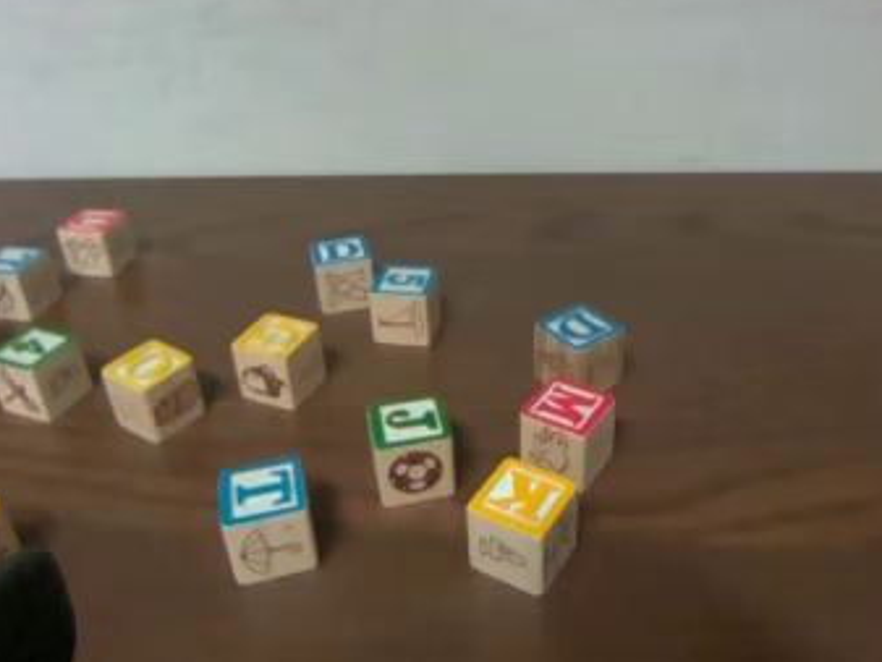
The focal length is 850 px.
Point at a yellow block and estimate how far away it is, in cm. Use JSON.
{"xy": [527, 493], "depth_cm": 30.0}
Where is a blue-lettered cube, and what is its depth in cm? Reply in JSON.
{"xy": [579, 336], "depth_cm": 38.3}
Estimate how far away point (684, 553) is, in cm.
31.3
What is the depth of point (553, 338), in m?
0.386
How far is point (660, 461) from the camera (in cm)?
35.7
